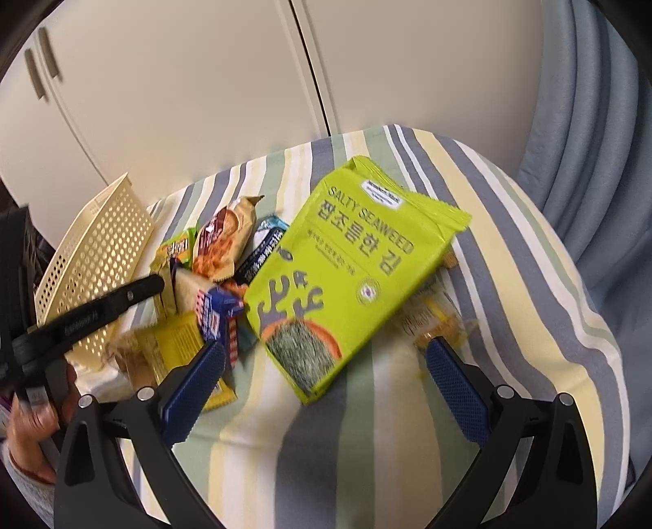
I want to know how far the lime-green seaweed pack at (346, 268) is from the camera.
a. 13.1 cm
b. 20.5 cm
a.
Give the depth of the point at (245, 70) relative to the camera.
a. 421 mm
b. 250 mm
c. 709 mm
b.
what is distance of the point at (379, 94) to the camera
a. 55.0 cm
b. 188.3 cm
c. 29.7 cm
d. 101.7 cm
c.
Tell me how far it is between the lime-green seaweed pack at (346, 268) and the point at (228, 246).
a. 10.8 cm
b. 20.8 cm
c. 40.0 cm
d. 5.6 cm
a.
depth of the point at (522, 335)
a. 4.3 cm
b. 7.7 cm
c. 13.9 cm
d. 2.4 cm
c.
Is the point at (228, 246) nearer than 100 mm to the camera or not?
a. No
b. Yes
a.
